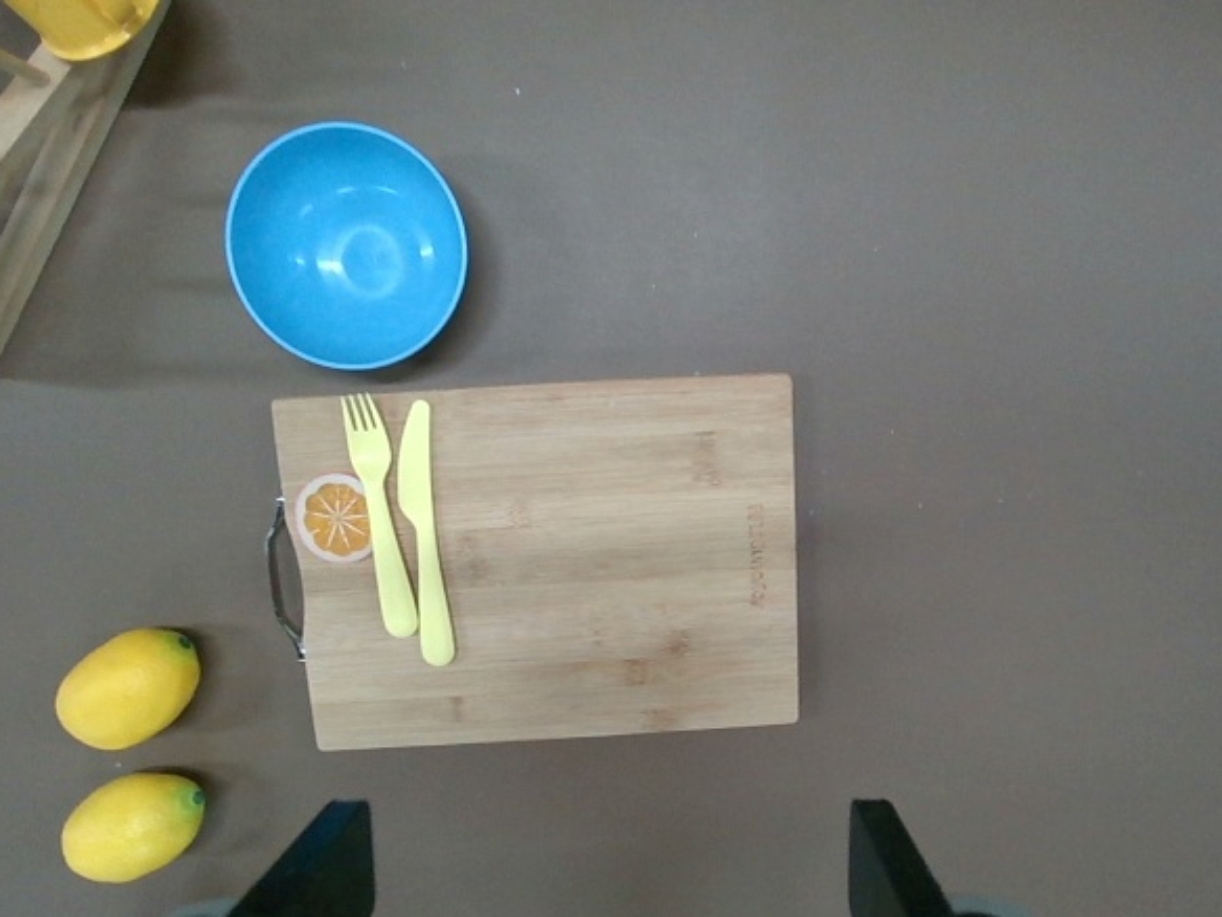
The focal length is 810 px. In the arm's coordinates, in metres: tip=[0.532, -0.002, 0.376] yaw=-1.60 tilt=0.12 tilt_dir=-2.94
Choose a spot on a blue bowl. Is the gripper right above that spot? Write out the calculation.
Blue bowl: pixel (344, 225)
Spot straight below the gripper: (631, 492)
Gap right in the image ≈ -0.169 m
Gap up in the image ≈ 0.169 m
Image right, in the arm's axes = (cos(yaw), sin(yaw)) = (cos(-1.60), sin(-1.60)) = (-0.029, -1.000)
Image up, in the arm's axes = (-sin(yaw), cos(yaw)) = (1.000, -0.029)
Move = gap right * image right + gap up * image up = -0.169 * (-0.029, -1.000) + 0.169 * (1.000, -0.029) = (0.174, 0.164) m
Goal = tip + move = (0.532, -0.002) + (0.174, 0.164) = (0.706, 0.162) m
Length of the move = sqrt(0.174^2 + 0.164^2) = 0.239 m
Lined up (within 0.02 m)? 0.239 >= 0.02, so no
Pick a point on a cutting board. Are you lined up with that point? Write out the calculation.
Cutting board: pixel (618, 513)
Spot straight below the gripper: (631, 492)
Gap right in the image ≈ -0.009 m
Gap up in the image ≈ -0.014 m
Image right, in the arm's axes = (cos(yaw), sin(yaw)) = (cos(-1.60), sin(-1.60)) = (-0.029, -1.000)
Image up, in the arm's axes = (-sin(yaw), cos(yaw)) = (1.000, -0.029)
Move = gap right * image right + gap up * image up = -0.009 * (-0.029, -1.000) + (-0.014) * (1.000, -0.029) = (-0.014, 0.009) m
Goal = tip + move = (0.532, -0.002) + (-0.014, 0.009) = (0.518, 0.007) m
Length of the move = sqrt((-0.014)^2 + 0.009^2) = 0.017 m
Lined up (within 0.02 m)? 0.017 < 0.02, so yes
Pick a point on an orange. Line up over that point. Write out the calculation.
Orange: pixel (329, 507)
Spot straight below the gripper: (631, 492)
Gap right in the image ≈ -0.193 m
Gap up in the image ≈ -0.004 m
Image right, in the arm's axes = (cos(yaw), sin(yaw)) = (cos(-1.60), sin(-1.60)) = (-0.029, -1.000)
Image up, in the arm's axes = (-sin(yaw), cos(yaw)) = (1.000, -0.029)
Move = gap right * image right + gap up * image up = -0.193 * (-0.029, -1.000) + (-0.004) * (1.000, -0.029) = (0.002, 0.193) m
Goal = tip + move = (0.532, -0.002) + (0.002, 0.193) = (0.534, 0.191) m
Length of the move = sqrt(0.002^2 + 0.193^2) = 0.193 m
Lined up before the move (within 0.02 m)? 0.193 >= 0.02, so no
